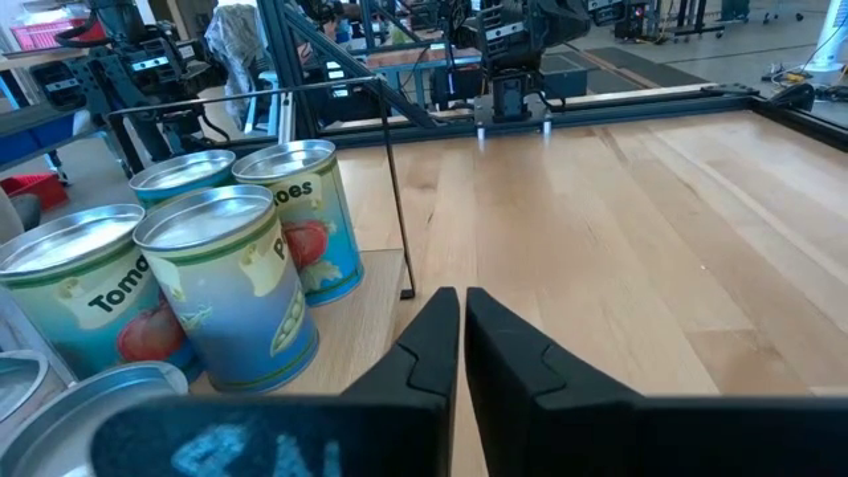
* **gripper lateral delta to the grey-topped can @ (77,278):** left 17.0 centimetres
* **fingers to the blue-topped can @ (190,172) forward along the tool axis:** 17.8 centimetres
* **fingertip-to-blue-topped can @ (190,172) lateral offset:** left 16.3 centimetres
